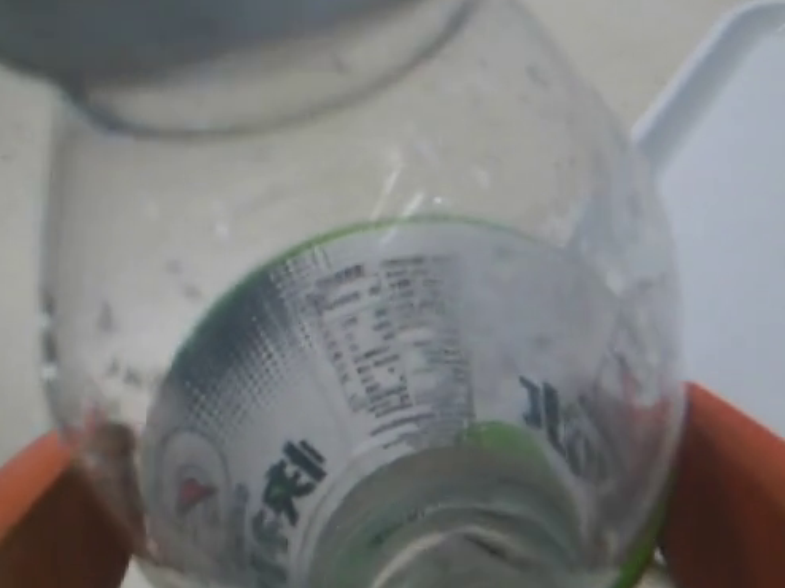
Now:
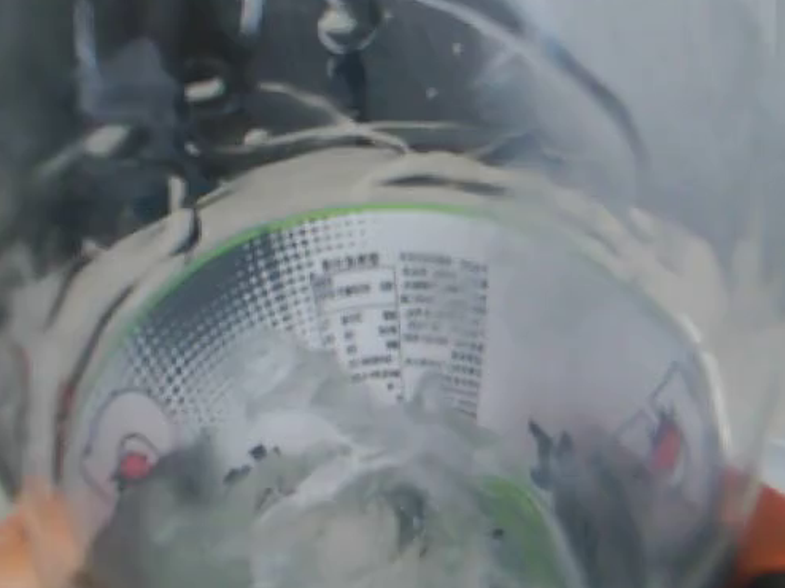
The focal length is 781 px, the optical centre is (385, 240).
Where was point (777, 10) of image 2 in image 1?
out of view
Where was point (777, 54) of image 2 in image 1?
out of view
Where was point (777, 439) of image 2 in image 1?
out of view
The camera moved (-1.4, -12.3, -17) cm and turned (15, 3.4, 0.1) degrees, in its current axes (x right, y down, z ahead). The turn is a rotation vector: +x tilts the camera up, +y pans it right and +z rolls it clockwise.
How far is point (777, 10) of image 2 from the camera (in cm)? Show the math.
In image 1: out of view, so can't triangulate
Depth ≈ 64.5 cm
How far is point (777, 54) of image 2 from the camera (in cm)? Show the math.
In image 1: out of view, so can't triangulate
Depth ≈ 66.3 cm
